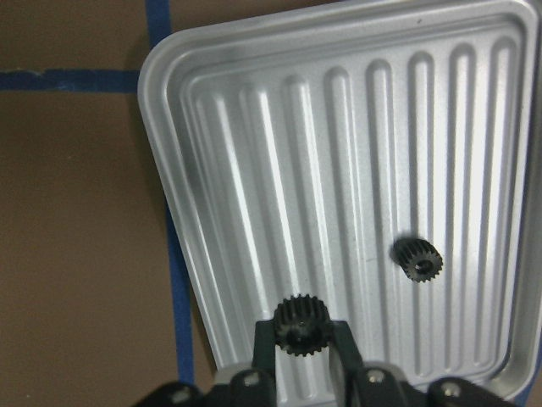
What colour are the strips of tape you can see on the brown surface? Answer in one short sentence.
The strips of tape are blue.
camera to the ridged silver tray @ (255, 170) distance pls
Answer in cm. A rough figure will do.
20 centimetres
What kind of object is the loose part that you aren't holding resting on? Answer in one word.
Tray
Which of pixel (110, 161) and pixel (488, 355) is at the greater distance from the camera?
pixel (488, 355)
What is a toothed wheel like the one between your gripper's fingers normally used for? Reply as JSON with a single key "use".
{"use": "transmitting rotation and torque between parts of a machine"}
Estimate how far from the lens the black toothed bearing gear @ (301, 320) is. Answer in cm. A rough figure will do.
14 centimetres
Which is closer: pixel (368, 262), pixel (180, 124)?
pixel (180, 124)
